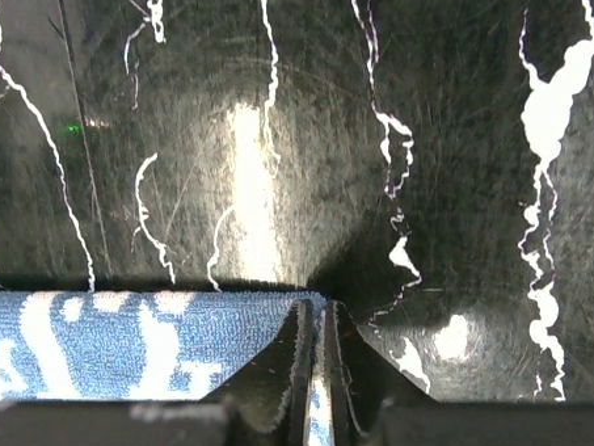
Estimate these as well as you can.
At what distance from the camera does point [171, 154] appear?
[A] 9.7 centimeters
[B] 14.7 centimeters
[B]

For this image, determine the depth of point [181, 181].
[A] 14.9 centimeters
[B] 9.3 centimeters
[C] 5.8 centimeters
[A]

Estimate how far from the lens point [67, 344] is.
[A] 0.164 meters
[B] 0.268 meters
[A]

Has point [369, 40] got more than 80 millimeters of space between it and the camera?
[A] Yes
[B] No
[A]

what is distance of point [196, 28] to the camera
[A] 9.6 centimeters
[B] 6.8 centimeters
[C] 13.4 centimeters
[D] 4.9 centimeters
[C]

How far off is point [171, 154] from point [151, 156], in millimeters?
6 millimeters

